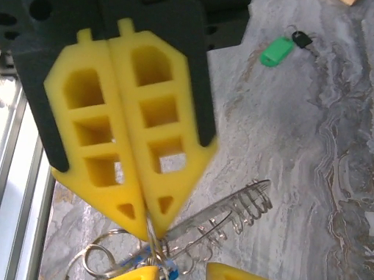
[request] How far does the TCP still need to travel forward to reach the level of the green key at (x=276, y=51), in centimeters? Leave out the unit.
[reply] 27.8
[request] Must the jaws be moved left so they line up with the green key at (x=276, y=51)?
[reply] No
